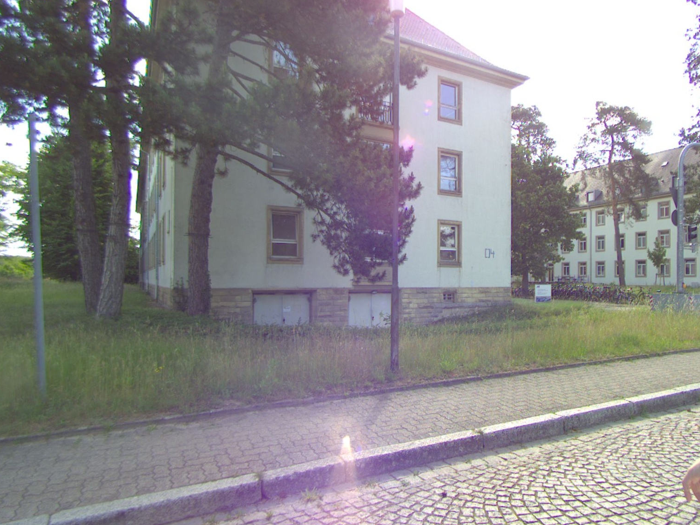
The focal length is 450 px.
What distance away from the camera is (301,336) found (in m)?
8.95

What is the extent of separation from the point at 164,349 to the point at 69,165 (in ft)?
29.3

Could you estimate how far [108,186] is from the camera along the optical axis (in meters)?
11.9

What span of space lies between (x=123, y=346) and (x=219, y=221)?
37.5 ft

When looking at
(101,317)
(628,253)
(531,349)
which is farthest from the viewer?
(628,253)

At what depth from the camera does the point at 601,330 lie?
9.08 meters

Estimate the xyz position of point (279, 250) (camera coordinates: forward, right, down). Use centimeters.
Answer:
(2237, -336, -54)

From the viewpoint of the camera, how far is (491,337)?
29.0ft

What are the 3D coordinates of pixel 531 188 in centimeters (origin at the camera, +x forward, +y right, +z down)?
(3584, 1471, -577)

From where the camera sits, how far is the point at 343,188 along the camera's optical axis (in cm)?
916

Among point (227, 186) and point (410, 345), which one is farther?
point (227, 186)

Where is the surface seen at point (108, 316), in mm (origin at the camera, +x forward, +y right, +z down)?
(11377, -5714, 1240)

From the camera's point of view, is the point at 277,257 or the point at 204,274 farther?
the point at 277,257

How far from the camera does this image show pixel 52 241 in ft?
138

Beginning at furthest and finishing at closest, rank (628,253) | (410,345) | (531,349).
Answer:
(628,253), (531,349), (410,345)

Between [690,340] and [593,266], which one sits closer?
[690,340]

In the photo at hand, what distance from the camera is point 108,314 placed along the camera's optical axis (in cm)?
1174

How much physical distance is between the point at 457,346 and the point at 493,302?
17.5 meters

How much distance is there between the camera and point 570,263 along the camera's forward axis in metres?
66.0

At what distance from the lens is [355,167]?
9193 millimetres

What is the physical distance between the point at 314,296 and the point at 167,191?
7.02 meters

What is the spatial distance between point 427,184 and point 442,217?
179 cm

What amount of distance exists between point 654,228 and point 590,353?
58.6 m
